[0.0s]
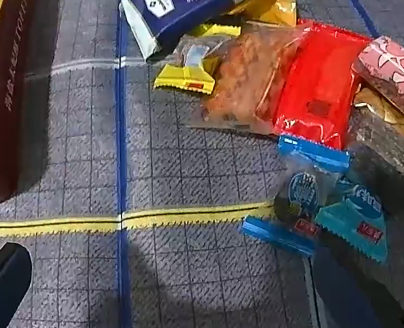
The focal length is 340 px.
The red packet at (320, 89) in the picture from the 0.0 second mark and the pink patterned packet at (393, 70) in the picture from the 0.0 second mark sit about 5.1 cm from each other.
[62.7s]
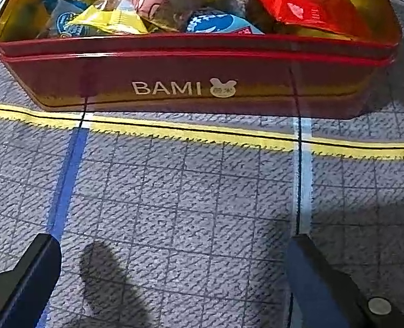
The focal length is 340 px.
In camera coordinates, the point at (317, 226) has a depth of 13.3 cm.
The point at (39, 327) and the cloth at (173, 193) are 8.3 cm apart.
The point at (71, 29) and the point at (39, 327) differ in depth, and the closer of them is the point at (39, 327).
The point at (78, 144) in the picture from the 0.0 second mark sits 19.3 cm from the camera.
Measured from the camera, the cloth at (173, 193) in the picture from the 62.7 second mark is 14.0 cm away.
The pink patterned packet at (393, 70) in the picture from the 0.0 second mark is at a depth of 17.8 cm.
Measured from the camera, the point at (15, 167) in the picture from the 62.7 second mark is 14.5 cm away.
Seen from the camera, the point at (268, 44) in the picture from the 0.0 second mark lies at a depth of 19.7 cm.
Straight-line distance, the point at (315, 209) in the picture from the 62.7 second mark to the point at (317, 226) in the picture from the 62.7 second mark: 0.8 cm.
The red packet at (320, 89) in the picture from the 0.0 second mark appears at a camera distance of 20.0 cm.
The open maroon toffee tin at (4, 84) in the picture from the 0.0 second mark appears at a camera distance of 17.5 cm.
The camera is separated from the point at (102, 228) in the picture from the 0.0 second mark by 17.3 cm.
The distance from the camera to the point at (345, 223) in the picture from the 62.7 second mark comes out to 13.2 cm.
